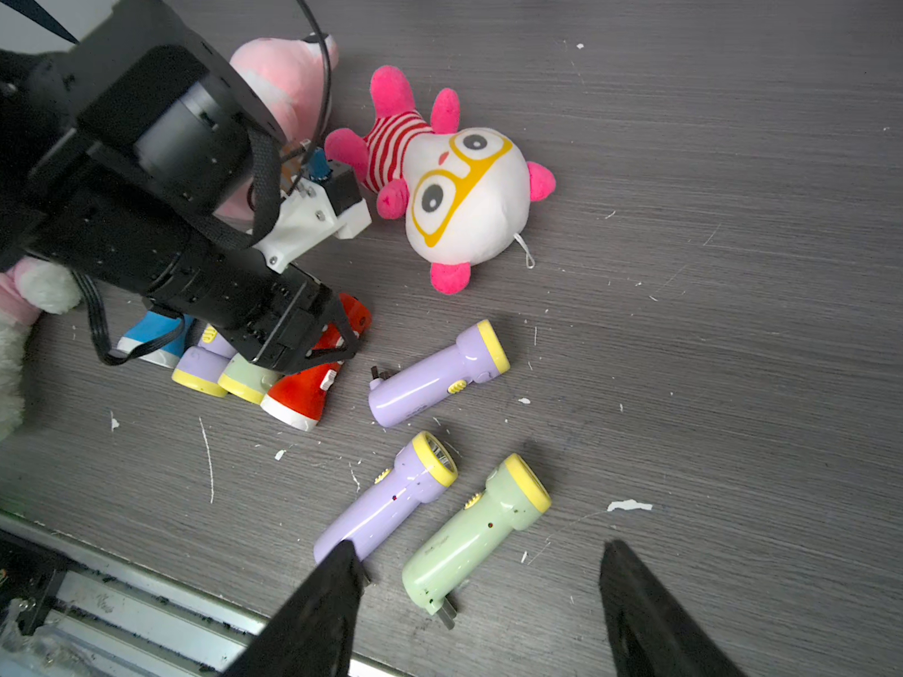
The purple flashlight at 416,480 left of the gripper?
Yep.
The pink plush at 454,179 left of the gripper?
Yep.
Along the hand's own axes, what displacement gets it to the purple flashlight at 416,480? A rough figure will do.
The TCP reaches the purple flashlight at 416,480 after a tool-frame translation of 2 in left, 5 in down and 6 in forward.
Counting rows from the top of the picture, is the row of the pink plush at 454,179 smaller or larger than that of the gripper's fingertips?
The row number is smaller for the pink plush at 454,179.
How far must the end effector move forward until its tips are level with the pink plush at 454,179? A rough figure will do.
Moving straight along its axis, the tool tip reaches the level of the pink plush at 454,179 after 10 in.
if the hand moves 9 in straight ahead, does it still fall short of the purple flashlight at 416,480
Nope.
